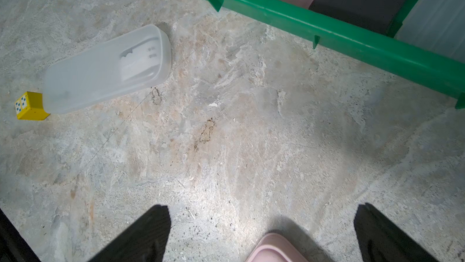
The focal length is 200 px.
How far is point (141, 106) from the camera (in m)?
0.253
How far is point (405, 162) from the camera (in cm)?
17.0
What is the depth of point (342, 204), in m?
0.179
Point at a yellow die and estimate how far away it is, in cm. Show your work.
Position in the image: (29, 109)
Endpoints: (32, 92), (32, 120)
Size in pixels = 120 − 92 = 28 px
True size ≈ 3.9 cm
Depth = focal length × true size / size in pixels = 200 × 3.9 / 28 = 27.9 cm
